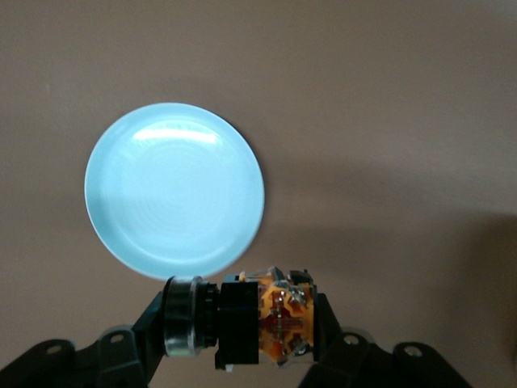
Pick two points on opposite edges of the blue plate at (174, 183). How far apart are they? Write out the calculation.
Real span ~ 18.3 cm
Opposite edges: (86, 197), (263, 183)
Apparent span = sqrt((263 - 86)**2 + (197 - 183)**2) = 178 px
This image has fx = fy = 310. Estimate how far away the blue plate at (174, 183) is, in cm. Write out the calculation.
Distance from the camera = focal length * real span / apparent span = 310 * 18.3 / 178 = 31.9 cm
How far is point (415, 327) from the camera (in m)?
0.37
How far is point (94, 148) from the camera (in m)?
0.31
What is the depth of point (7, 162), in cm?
33.3
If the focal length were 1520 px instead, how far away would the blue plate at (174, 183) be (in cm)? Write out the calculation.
Distance from the camera = focal length * real span / apparent span = 1520 * 18.3 / 178 = 156.3 cm
